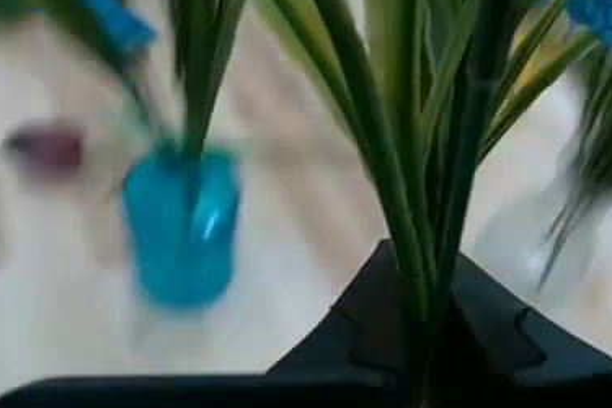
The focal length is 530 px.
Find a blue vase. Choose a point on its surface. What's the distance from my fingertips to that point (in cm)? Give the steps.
Where the fingertips would meet: pixel (416, 264), depth ≈ 10.9 cm
Blue vase: pixel (181, 195), depth ≈ 27.6 cm
Forward = object depth - fingertip depth = 27.6 - 10.9 = 16.7 cm
Right of the fingertips ≈ -10.6 cm
Down from the fingertips ≈ -0.8 cm
Straight-line distance = √(forward² + right² + down²) = √(16.7² + (-10.6)² + (-0.8)²) = 19.8 cm
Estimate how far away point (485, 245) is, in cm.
42.5
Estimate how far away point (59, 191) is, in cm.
36.8
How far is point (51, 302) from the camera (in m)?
0.317
